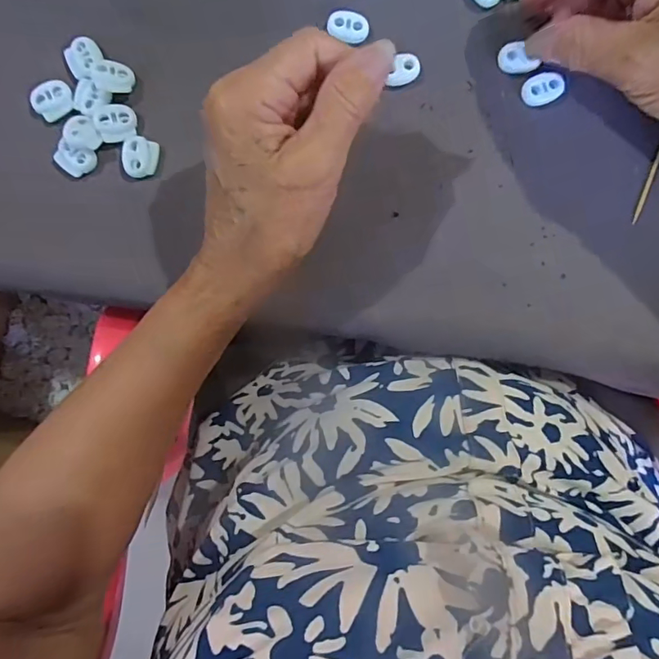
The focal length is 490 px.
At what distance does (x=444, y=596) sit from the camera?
17.0 cm

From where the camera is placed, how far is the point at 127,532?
0.255 metres

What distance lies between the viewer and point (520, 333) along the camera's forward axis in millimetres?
271

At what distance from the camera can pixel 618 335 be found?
26.4 centimetres

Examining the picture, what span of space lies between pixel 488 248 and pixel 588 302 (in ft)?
0.201

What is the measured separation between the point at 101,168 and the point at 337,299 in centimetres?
15.2

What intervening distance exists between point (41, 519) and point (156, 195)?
0.174 metres

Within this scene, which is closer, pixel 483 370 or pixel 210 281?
pixel 210 281

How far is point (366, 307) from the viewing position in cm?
26.5

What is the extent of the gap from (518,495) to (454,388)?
0.062m

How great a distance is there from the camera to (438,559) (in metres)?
0.182

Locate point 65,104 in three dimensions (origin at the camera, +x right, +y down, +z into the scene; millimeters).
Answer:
(-145, -124, 267)

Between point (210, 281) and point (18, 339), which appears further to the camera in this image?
point (18, 339)

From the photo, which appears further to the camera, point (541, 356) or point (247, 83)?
point (541, 356)

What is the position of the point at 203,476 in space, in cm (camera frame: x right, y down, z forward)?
(-8.1, 9.4, 31.2)

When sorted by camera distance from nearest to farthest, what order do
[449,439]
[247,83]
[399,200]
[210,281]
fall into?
[247,83] < [210,281] < [449,439] < [399,200]

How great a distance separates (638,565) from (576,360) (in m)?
0.104

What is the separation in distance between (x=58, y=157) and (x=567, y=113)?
0.923 feet

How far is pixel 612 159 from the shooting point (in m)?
0.266

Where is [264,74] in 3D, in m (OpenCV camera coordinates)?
(-0.026, -0.102, 0.194)

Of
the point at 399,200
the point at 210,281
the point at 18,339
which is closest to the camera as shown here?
the point at 210,281

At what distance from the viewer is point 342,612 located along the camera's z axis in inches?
6.53

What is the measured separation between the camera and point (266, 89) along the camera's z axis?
0.194 m
